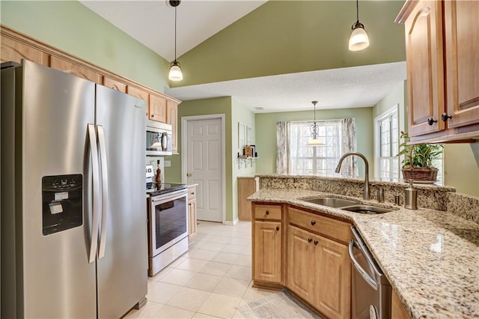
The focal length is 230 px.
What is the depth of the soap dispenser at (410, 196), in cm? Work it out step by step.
Opposite edges: (410, 179), (411, 209)
True span ≈ 22.3 cm
Apparent span = √((411 - 410)² + (209 - 179)²) = 30 px
Depth = focal length × true span / apparent span = 230 × 22.3 / 30 = 171.0 cm
